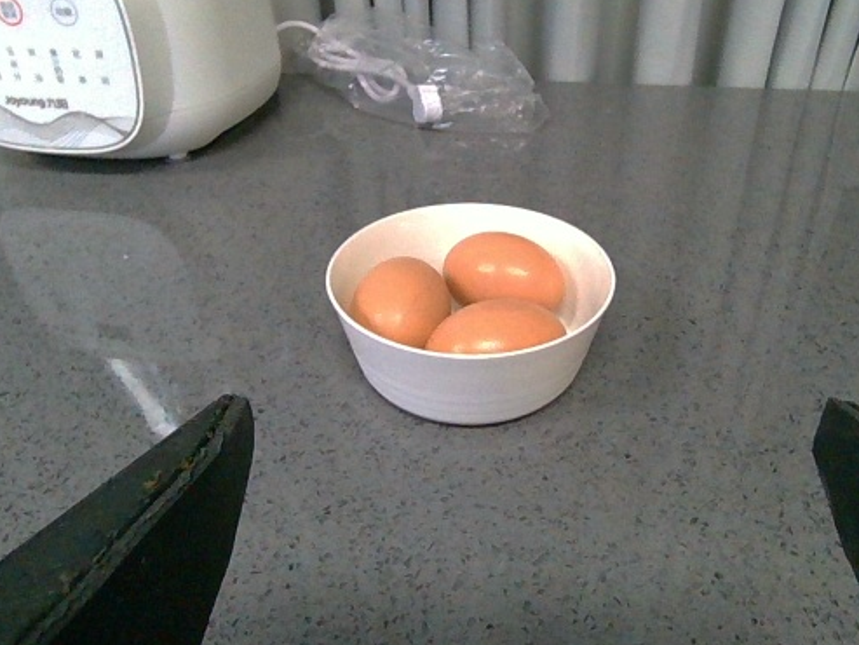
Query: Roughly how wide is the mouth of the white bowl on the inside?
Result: Around 4.3 inches.
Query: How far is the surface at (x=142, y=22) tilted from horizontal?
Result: Around 88 degrees.
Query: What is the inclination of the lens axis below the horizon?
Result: Around 36 degrees.
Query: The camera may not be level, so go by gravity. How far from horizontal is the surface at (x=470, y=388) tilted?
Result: Around 75 degrees.
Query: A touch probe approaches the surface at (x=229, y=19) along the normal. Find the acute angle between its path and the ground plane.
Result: Around 2 degrees.
